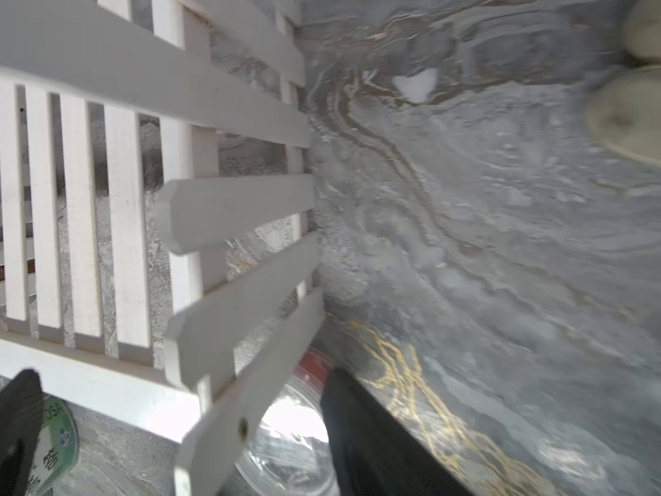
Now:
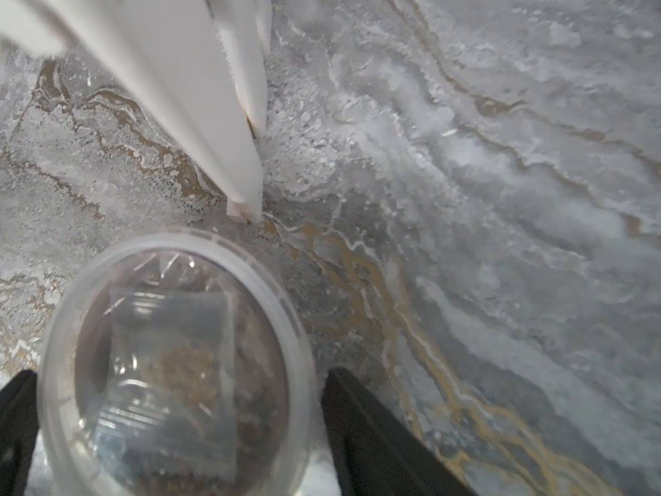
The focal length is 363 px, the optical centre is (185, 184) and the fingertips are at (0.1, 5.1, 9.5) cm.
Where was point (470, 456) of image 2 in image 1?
[461, 457]
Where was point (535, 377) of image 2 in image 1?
[499, 418]
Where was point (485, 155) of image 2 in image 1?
[466, 282]
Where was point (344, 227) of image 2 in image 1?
[377, 324]
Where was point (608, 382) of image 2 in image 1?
[544, 423]
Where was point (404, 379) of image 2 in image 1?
[420, 413]
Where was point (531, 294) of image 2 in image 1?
[497, 371]
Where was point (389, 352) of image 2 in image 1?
[410, 397]
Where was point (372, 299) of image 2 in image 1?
[398, 368]
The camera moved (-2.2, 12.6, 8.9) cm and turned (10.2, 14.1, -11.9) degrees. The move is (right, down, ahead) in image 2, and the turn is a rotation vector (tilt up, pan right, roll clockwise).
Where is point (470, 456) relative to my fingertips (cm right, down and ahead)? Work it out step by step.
In image 1: (461, 457)
Lens distortion: small
With the camera's turn undone = (461, 457) rotated by (-10.2, -14.1, 11.9) degrees = (307, 573)
Disparity in x = 307 - 470 = -163 px
Pixels from centre = 307 - 185 = 122 px
Depth = (focal length · move right - pixels from centre · move ahead) / disparity = (363 · (-2.2) - 122 · 8.9) / (-163) = (-798.6 - 1085.8) / (-163) = -1884.4 / (-163) = 11.6 cm
Right of the camera ≈ 9.1 cm
Down from the camera ≈ 8.1 cm
Offset = (right, down, depth) - fingertips = (9.1, 8.1, 11.6) - (0.1, 5.1, 9.5) = (9.0, 3.0, 2.1) cm
If I closed now, would that point be between the fingertips? no
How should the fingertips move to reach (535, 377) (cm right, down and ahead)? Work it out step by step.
In image 1: (499, 418)
Lens distortion: small
With the camera's turn undone = (499, 418) rotated by (-10.2, -14.1, 11.9) degrees = (344, 528)
Disparity in x = 344 - 535 = -191 px
Pixels from centre = 344 - 185 = 159 px
Depth = (focal length · move right - pixels from centre · move ahead) / disparity = (363 · (-2.2) - 159 · 8.9) / (-191) = (-798.6 - 1415.1) / (-191) = -2213.7 / (-191) = 11.6 cm
Right of the camera ≈ 11.2 cm
Down from the camera ≈ 5.8 cm
Offset = (right, down, depth) - fingertips = (11.2, 5.8, 11.6) - (0.1, 5.1, 9.5) = (11.1, 0.7, 2.1) cm
If I closed now, would that point be between the fingertips? no
